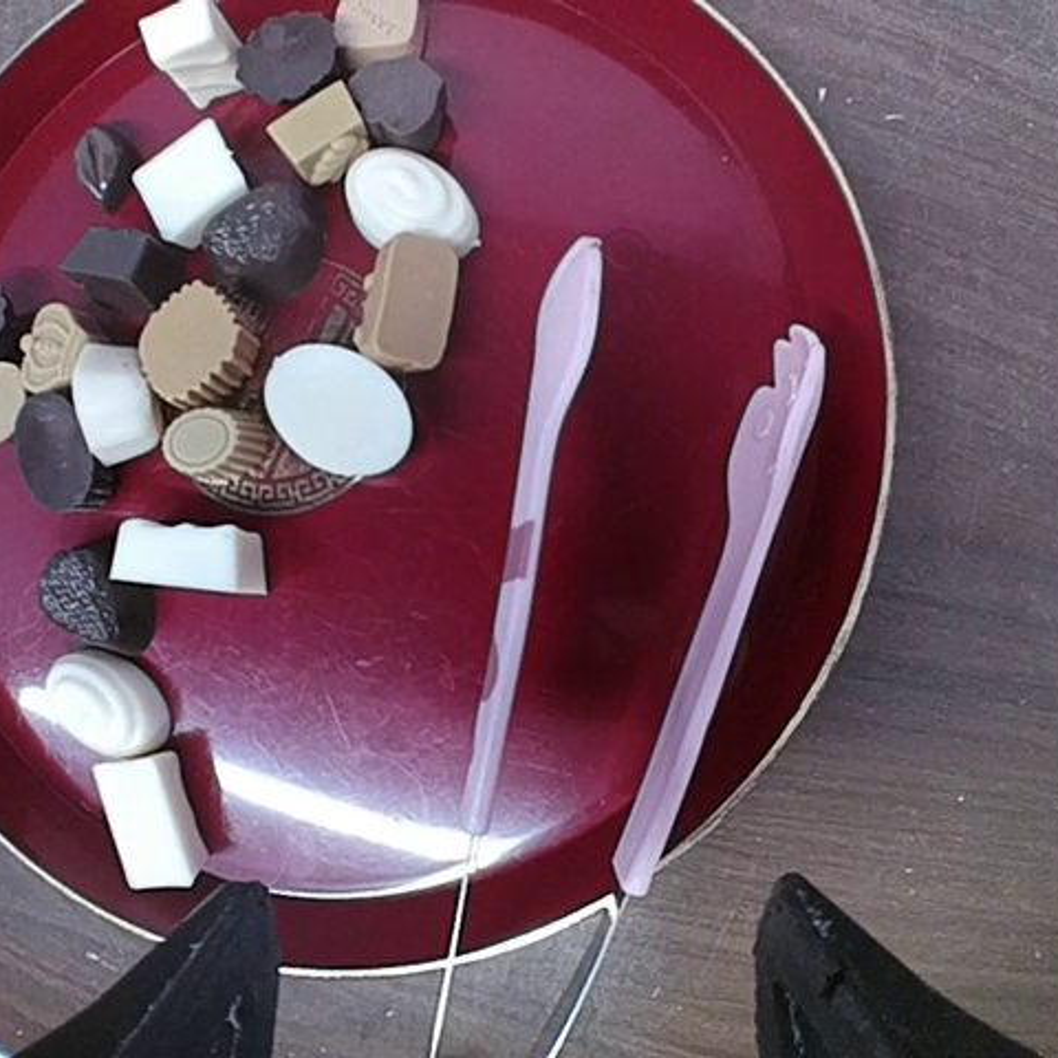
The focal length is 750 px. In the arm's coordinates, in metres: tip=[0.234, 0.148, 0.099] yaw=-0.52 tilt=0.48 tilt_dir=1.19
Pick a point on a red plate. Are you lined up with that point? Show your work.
Red plate: at (624, 122)
Going straight down, the gripper lands at: (537, 763)
Offset right in the picture ≈ 0.029 m
Offset up in the picture ≈ 0.170 m
Picture right, in the arm's axes = (cos(yaw), sin(yaw)) = (cos(-0.52), sin(-0.52)) = (0.868, -0.497)
Picture up, in the arm's axes = (-sin(yaw), cos(yaw)) = (0.497, 0.868)
Move = offset right × picture right + offset up × picture up = 0.029 × (0.868, -0.497) + 0.170 × (0.497, 0.868) = (0.110, 0.133) m
Goal = tip + move = (0.234, 0.148) + (0.110, 0.133) = (0.344, 0.281) m
Length of the move = √(0.110² + 0.133²) = 0.173 m
Lined up (within 0.02 m)? 0.173 ≥ 0.02, so no
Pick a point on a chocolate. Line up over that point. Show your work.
Chocolate: at (265, 241)
Going straight down, the gripper lands at: (537, 763)
Offset right in the picture ≈ -0.064 m
Offset up in the picture ≈ 0.133 m
Picture right, in the arm's axes = (cos(yaw), sin(yaw)) = (cos(-0.52), sin(-0.52)) = (0.868, -0.497)
Picture up, in the arm's axes = (-sin(yaw), cos(yaw)) = (0.497, 0.868)
Move = offset right × picture right + offset up × picture up = -0.064 × (0.868, -0.497) + 0.133 × (0.497, 0.868) = (0.011, 0.147) m
Goal = tip + move = (0.234, 0.148) + (0.011, 0.147) = (0.245, 0.295) m
Length of the move = √(0.011² + 0.147²) = 0.147 m
Lined up already (within 0.02 m)? 0.147 ≥ 0.02, so no
